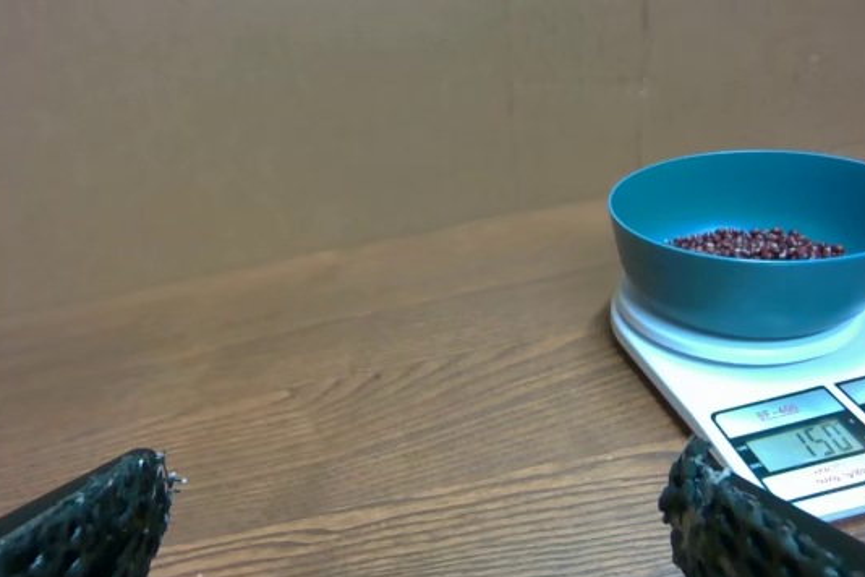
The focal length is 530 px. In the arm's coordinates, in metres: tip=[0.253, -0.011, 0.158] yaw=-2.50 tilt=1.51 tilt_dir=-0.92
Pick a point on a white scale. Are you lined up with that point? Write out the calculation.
White scale: at (813, 410)
Going straight down, the gripper lands: below the image
Error right in the image ≈ 0.186 m
Error up in the image ≈ 0.144 m
Image right, in the arm's axes = (cos(yaw), sin(yaw)) = (cos(-2.50), sin(-2.50)) = (-0.801, -0.598)
Image up, in the arm's axes = (-sin(yaw), cos(yaw)) = (0.598, -0.801)
Move = error right * image right + error up * image up = 0.186 * (-0.801, -0.598) + 0.144 * (0.598, -0.801) = (-0.063, -0.227) m
Goal = tip + move = (0.253, -0.011) + (-0.063, -0.227) = (0.190, -0.238) m
Distance to move = sqrt((-0.063)^2 + (-0.227)^2) = 0.236 m
Lined up (within 0.02 m)? 0.236 >= 0.02, so no
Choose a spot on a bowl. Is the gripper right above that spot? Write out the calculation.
Bowl: at (835, 196)
Going straight down, the gripper lands: below the image
Error right in the image ≈ 0.262 m
Error up in the image ≈ 0.267 m
Image right, in the arm's axes = (cos(yaw), sin(yaw)) = (cos(-2.50), sin(-2.50)) = (-0.801, -0.598)
Image up, in the arm's axes = (-sin(yaw), cos(yaw)) = (0.598, -0.801)
Move = error right * image right + error up * image up = 0.262 * (-0.801, -0.598) + 0.267 * (0.598, -0.801) = (-0.050, -0.371) m
Goal = tip + move = (0.253, -0.011) + (-0.050, -0.371) = (0.203, -0.382) m
Distance to move = sqrt((-0.050)^2 + (-0.371)^2) = 0.374 m
Lined up (within 0.02 m)? 0.374 >= 0.02, so no
